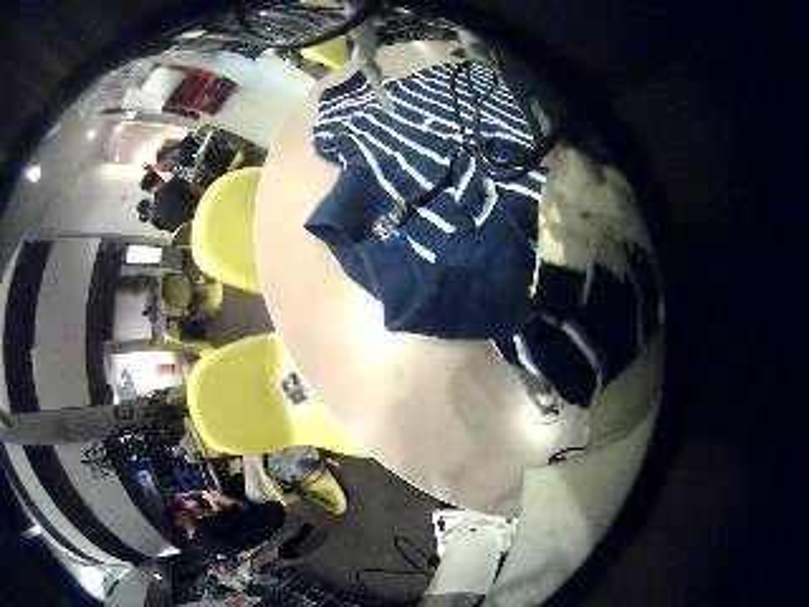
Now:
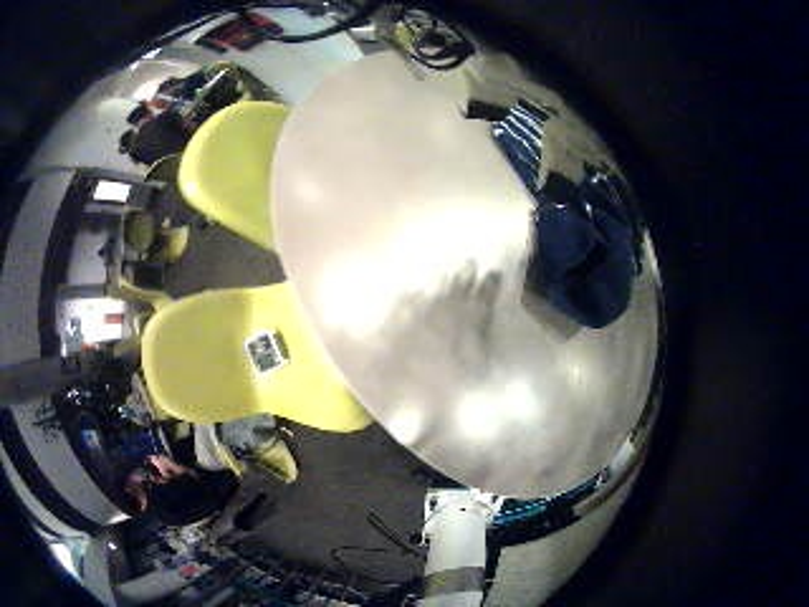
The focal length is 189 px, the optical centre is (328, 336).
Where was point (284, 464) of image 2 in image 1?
[332, 495]
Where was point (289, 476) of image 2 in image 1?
[338, 507]
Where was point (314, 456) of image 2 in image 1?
[360, 486]
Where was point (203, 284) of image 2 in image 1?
[241, 334]
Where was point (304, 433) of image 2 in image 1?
[347, 463]
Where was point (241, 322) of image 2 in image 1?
[273, 363]
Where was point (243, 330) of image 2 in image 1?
[276, 369]
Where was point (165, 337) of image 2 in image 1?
[206, 382]
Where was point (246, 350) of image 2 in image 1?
[279, 387]
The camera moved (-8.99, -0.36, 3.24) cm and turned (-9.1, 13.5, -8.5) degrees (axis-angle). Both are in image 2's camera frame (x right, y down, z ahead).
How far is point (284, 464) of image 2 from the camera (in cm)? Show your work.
In image 1: (332, 495)
Lens distortion: too large to triangulate
Depth ≈ 123.6 cm
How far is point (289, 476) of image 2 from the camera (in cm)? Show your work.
In image 1: (338, 507)
Lens distortion: too large to triangulate
Depth ≈ 122.2 cm
